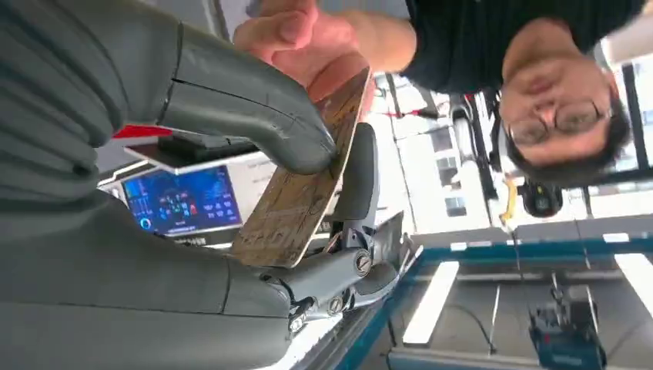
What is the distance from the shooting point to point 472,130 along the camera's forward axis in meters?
1.619

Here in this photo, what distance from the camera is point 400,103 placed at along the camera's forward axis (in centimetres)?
356.7

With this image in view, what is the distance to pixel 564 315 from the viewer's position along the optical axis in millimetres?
1411

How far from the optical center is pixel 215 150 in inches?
45.68

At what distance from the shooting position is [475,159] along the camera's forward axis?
1602 mm

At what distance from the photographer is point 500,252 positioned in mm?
3019

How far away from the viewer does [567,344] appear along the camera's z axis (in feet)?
4.488

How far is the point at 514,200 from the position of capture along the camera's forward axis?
1507 mm
